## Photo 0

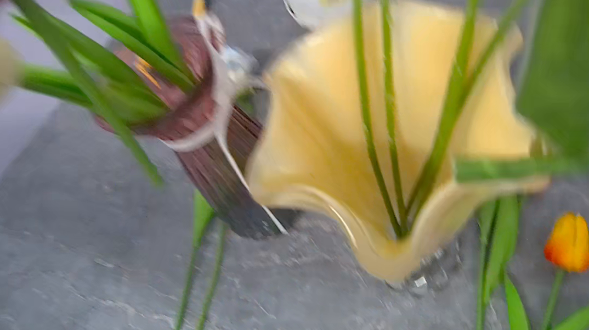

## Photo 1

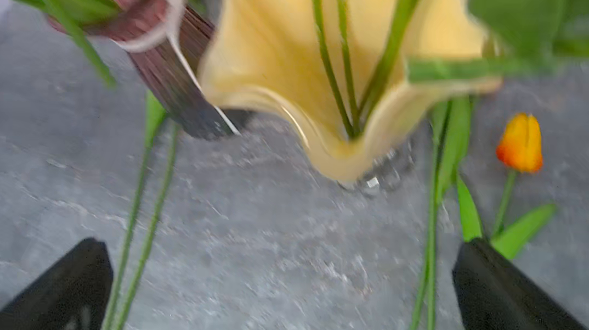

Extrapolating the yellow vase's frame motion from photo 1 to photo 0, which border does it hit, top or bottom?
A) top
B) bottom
B

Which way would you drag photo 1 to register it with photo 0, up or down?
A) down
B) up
A

